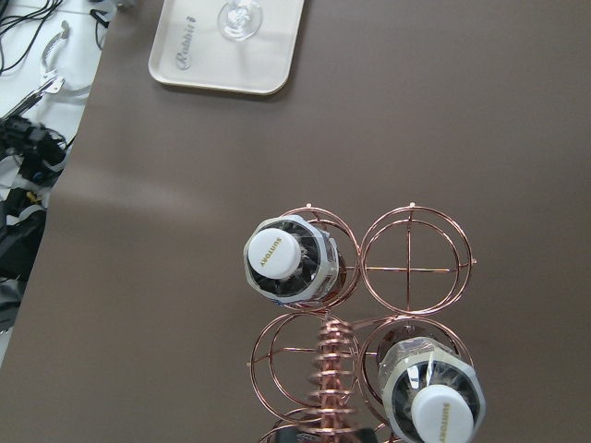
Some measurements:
The point at column 378, row 270 has a depth from the camera of 21.9 in.
The depth of the point at column 345, row 394 is 13.2 in.
The point at column 223, row 96 sits 24.9 in from the camera.
